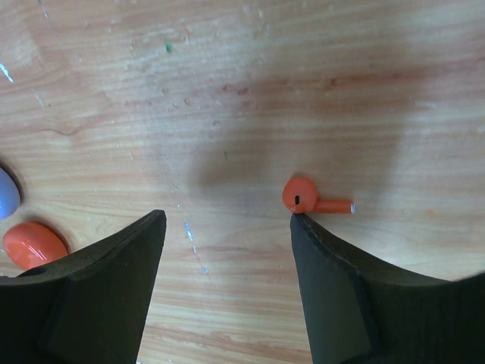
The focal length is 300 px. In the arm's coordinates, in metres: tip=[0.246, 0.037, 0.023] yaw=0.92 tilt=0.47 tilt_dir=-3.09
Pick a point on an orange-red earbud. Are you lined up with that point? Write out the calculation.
Orange-red earbud: pixel (300, 195)
Going straight down, the gripper lands at: (235, 205)
Gap right in the image ≈ 0.034 m
Gap up in the image ≈ 0.017 m
Image right, in the arm's axes = (cos(yaw), sin(yaw)) = (cos(0.92), sin(0.92)) = (0.606, 0.796)
Image up, in the arm's axes = (-sin(yaw), cos(yaw)) = (-0.796, 0.606)
Move = gap right × image right + gap up × image up = 0.034 × (0.606, 0.796) + 0.017 × (-0.796, 0.606) = (0.007, 0.037) m
Goal = tip + move = (0.246, 0.037) + (0.007, 0.037) = (0.253, 0.074) m
Length of the move = √(0.007² + 0.037²) = 0.038 m
Lined up (within 0.02 m)? 0.038 ≥ 0.02, so no
